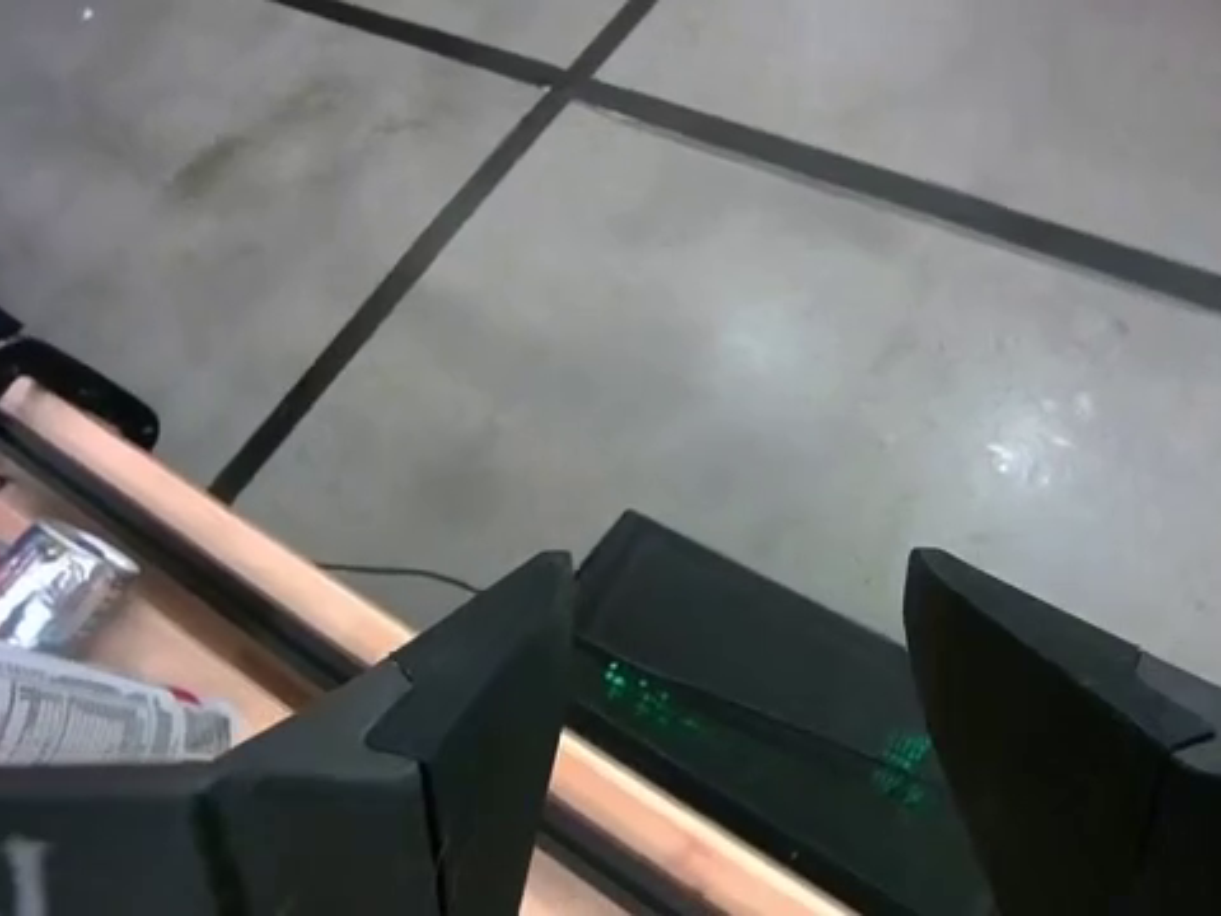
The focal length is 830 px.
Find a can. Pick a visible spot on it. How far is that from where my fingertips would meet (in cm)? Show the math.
Where the fingertips would meet: at (754, 599), depth ≈ 10.9 cm
Can: at (57, 586), depth ≈ 38.8 cm
Ahead = object depth - fingertip depth = 38.8 - 10.9 = 27.9 cm
Right of the fingertips ≈ -30.4 cm
Down from the fingertips ≈ 4.2 cm
Straight-line distance = √(ahead² + right² + down²) = √(27.9² + (-30.4)² + 4.2²) = 41.5 cm
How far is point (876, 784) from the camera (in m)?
0.673
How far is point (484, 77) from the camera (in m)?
1.906
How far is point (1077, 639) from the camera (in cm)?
7.7
